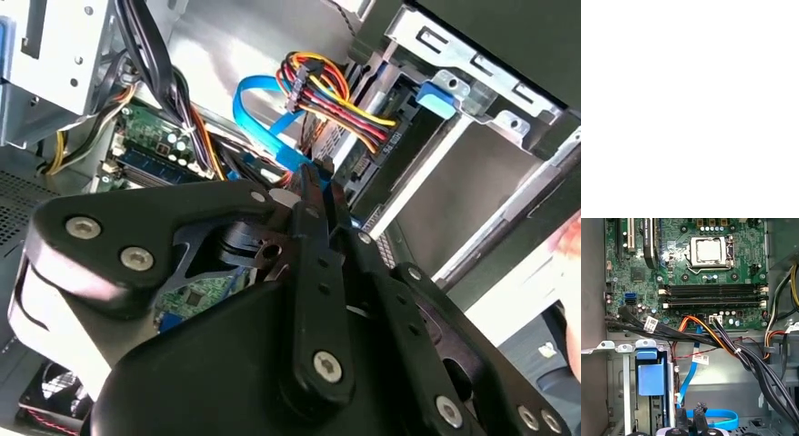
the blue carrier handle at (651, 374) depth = 7.1 in.
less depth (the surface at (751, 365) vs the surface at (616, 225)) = The surface at (751, 365).
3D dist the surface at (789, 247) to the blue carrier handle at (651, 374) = 9.6 in.
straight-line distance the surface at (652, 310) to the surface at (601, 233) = 5.4 in.
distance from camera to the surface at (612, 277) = 12.5 in.
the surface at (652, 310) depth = 12.4 in.
